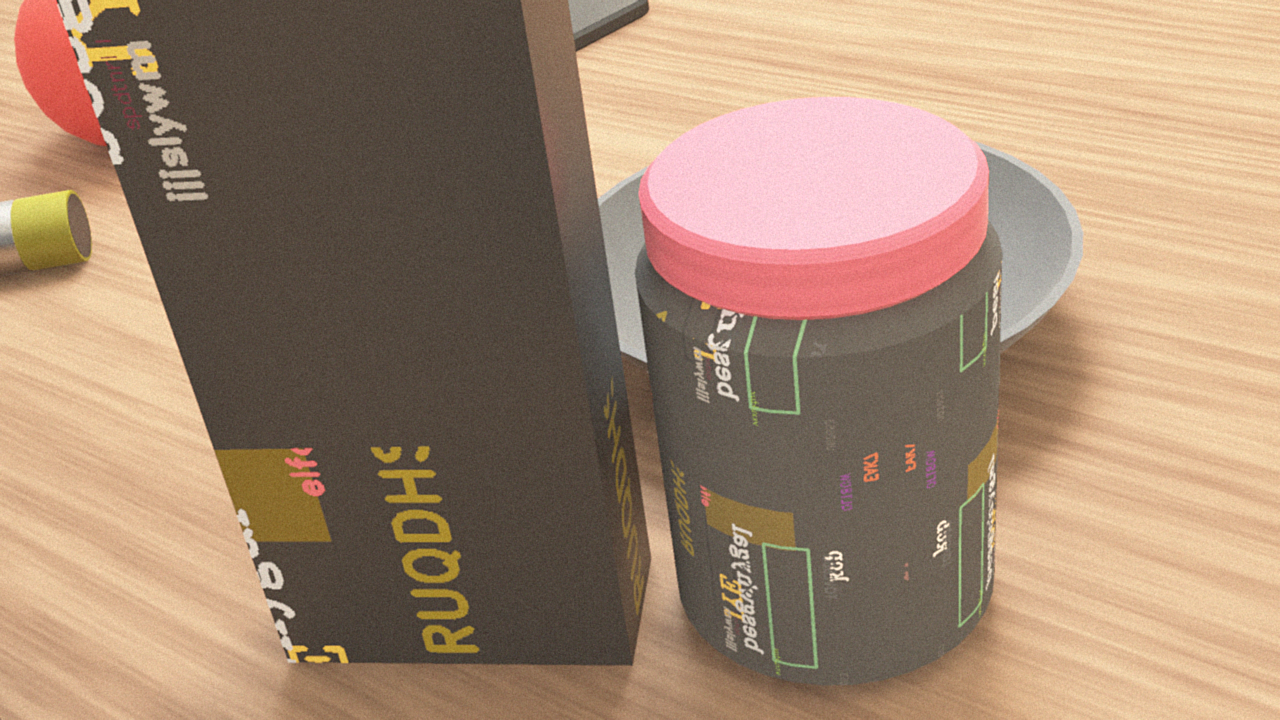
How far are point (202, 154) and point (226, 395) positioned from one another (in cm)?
5.6

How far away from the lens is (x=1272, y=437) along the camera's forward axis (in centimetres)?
37.7

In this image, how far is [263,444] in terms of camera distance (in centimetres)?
31.2

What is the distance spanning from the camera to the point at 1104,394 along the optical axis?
0.400 m

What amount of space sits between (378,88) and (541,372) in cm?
6.5

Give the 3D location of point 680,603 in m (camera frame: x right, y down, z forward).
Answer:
(0.010, 0.058, 0.352)

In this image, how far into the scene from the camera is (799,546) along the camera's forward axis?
297mm

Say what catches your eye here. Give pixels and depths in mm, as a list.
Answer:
- jar [825,383]: 273 mm

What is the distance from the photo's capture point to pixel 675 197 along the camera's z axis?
0.934 feet

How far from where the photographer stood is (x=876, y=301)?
0.877 ft

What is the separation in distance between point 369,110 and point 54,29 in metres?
0.359

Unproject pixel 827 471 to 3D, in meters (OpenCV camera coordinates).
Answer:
(0.036, 0.022, 0.285)

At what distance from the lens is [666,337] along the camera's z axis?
28.7 cm

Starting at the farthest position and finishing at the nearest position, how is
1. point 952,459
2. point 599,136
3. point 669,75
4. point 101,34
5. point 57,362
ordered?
point 669,75 > point 599,136 > point 57,362 > point 952,459 > point 101,34

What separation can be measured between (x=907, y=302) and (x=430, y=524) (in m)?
0.115

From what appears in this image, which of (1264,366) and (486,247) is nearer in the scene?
(486,247)

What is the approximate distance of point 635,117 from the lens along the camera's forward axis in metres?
0.583

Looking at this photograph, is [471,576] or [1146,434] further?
[1146,434]
